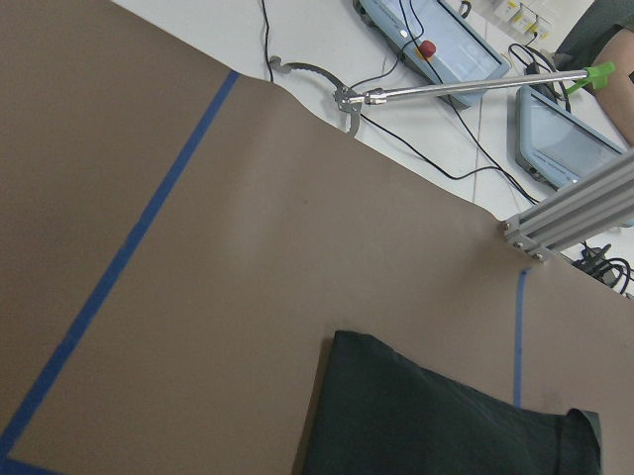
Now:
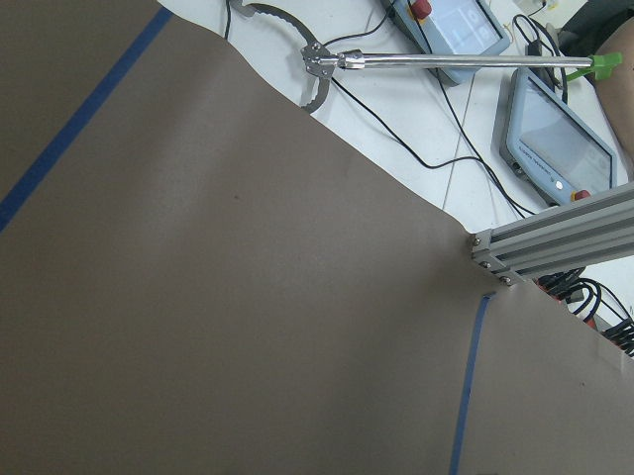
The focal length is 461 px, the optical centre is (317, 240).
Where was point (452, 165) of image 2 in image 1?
[474, 175]
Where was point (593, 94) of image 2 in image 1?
[595, 103]
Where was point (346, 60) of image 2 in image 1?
[370, 97]
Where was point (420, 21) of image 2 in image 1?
[428, 59]
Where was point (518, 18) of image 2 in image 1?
[513, 46]
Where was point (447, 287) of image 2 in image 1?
[487, 266]
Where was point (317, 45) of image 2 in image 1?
[345, 88]
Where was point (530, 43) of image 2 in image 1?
[527, 65]
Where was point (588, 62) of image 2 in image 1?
[584, 74]
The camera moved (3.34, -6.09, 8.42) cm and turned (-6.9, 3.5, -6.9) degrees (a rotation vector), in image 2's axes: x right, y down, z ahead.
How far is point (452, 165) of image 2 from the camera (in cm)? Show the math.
Same point in image 1: (474, 175)
Lens distortion: small
Corrected for the turn = (474, 175) rotated by (6.9, -3.5, 6.9) degrees = (456, 137)
Parallax in y = 137 - 165 = -28 px
Pixels from centre = 137 - 240 = -103 px
Depth = (focal length * move down - pixels from centre * move ahead) / parallax = (461 * (-6.09) - (-103) * 8.42) / (-28) = (-2807.49 - (-867.26)) / (-28) = -1940.23 / (-28) = 69.3 cm
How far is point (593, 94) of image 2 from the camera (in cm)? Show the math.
Same point in image 1: (595, 103)
Lens distortion: small
Corrected for the turn = (595, 103) rotated by (6.9, -3.5, 6.9) degrees = (585, 80)
Parallax in y = 80 - 94 = -14 px
Pixels from centre = 80 - 240 = -160 px
Depth = (focal length * move down - pixels from centre * move ahead) / parallax = (461 * (-6.09) - (-160) * 8.42) / (-14) = (-2807.49 - (-1347.2)) / (-14) = -1460.29 / (-14) = 104.3 cm
